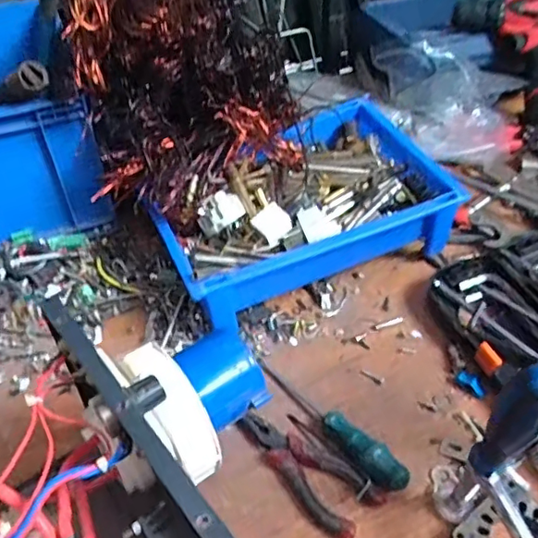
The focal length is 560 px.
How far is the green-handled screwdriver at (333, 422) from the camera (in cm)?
50.3
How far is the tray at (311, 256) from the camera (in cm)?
64.1
